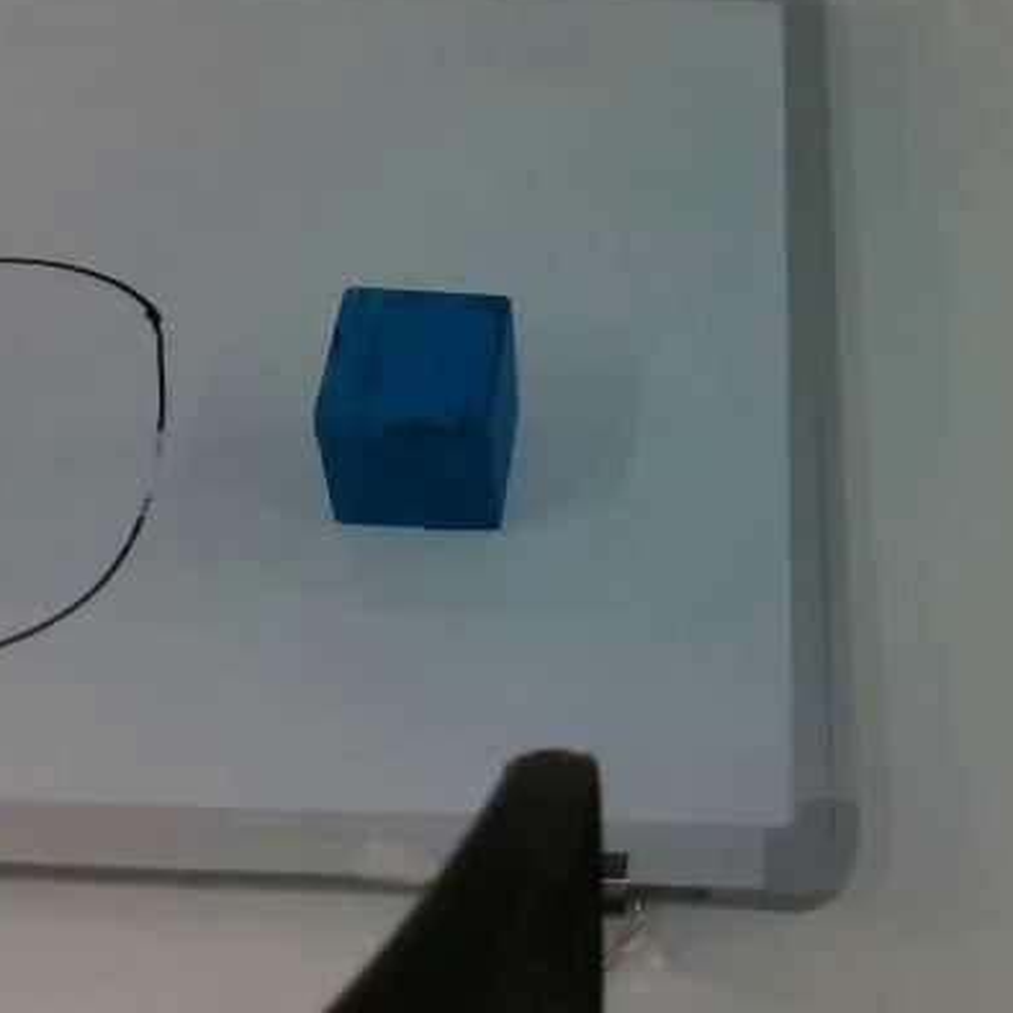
will need to grip the blue cube, how wide is it
Tell me briefly.

The span of the blue cube from edge to edge is 0.058 meters.

How far into the scene is the blue cube, counting from the camera? Tell me briefly.

The blue cube sits 0.427 meters from the camera.

